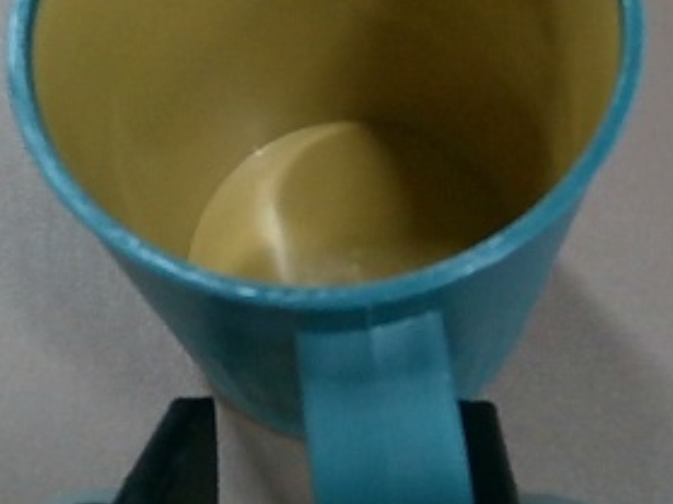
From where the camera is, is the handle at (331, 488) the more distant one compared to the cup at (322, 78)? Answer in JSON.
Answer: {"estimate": false}
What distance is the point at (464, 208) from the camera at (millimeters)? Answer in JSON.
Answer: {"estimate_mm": 201}
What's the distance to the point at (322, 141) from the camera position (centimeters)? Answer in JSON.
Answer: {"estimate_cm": 20.7}
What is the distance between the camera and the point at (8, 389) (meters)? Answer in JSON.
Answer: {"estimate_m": 0.203}
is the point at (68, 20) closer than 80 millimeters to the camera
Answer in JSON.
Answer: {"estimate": false}
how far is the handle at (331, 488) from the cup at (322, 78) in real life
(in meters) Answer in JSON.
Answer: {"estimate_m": 0.103}
